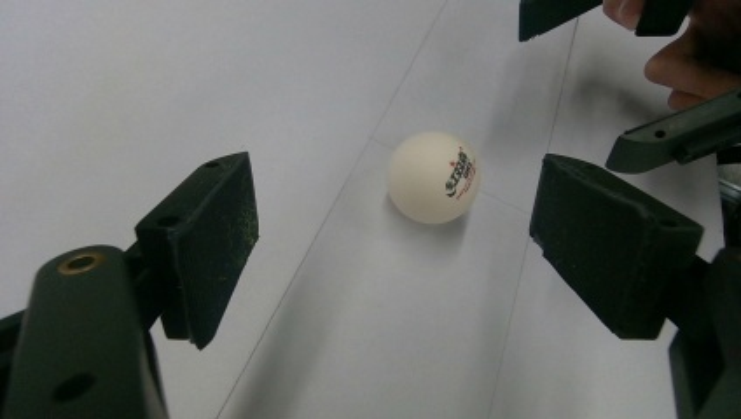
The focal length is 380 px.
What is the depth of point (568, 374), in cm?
15.9
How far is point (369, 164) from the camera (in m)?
0.19
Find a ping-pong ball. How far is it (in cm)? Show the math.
Pixel: (434, 170)
Opposite edges: (388, 178), (479, 178)
Apparent size = 479 - 388 = 91 px
Actual size ~ 3.7 cm
Depth = focal length * actual size / apparent size = 380 * 3.7 / 91 = 15.5 cm
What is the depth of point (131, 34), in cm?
19.7
